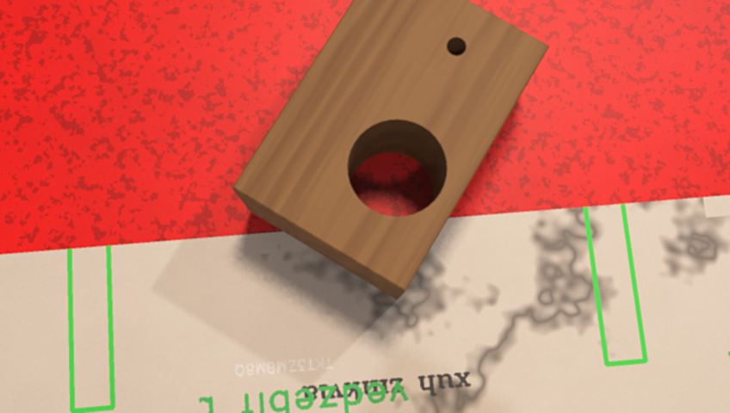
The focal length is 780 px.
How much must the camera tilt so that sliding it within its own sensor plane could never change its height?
10 deg
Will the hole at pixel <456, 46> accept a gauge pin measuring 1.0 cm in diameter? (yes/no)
no
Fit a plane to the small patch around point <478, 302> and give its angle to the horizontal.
0 deg
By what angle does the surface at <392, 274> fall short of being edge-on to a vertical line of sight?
90 deg
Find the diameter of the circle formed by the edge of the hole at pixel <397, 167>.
3.1 cm
